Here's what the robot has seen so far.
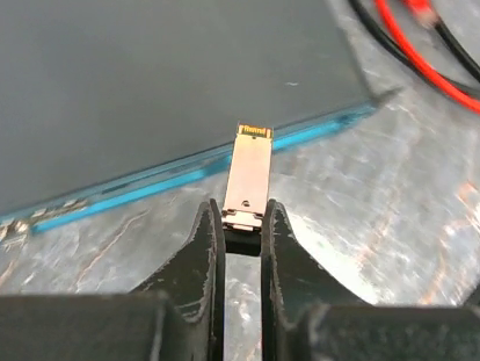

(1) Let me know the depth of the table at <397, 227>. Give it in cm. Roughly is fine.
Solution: 26 centimeters, roughly.
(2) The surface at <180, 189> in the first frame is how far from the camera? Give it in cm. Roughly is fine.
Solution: Looks like 25 centimeters.
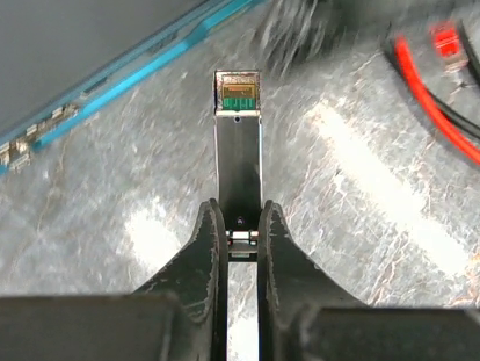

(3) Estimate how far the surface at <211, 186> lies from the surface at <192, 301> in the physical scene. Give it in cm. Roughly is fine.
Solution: Just about 16 centimeters.
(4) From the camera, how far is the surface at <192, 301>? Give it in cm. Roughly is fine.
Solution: Depth: 8 centimeters.
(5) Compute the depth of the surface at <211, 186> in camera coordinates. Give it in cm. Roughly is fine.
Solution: Approximately 24 centimeters.
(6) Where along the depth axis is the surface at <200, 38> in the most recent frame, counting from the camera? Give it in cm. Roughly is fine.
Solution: Somewhere near 23 centimeters.
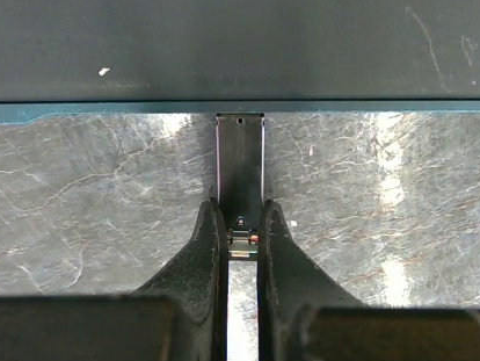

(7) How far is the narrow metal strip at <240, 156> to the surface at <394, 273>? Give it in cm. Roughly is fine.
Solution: Approximately 8 centimeters.
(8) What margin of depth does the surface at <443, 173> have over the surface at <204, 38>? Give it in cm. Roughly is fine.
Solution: Roughly 6 centimeters.
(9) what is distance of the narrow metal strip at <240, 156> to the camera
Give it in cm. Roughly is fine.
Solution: 14 centimeters or so.
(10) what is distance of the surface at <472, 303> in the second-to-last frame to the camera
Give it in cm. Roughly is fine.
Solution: Depth: 25 centimeters.
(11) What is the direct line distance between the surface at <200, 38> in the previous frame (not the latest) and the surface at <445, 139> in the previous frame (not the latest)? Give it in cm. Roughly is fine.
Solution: Approximately 14 centimeters.
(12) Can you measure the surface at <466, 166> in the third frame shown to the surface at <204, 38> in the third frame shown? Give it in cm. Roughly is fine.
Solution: Best guess: 10 centimeters.
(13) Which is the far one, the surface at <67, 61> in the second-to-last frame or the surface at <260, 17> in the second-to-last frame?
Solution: The surface at <260, 17> in the second-to-last frame is the more distant one.
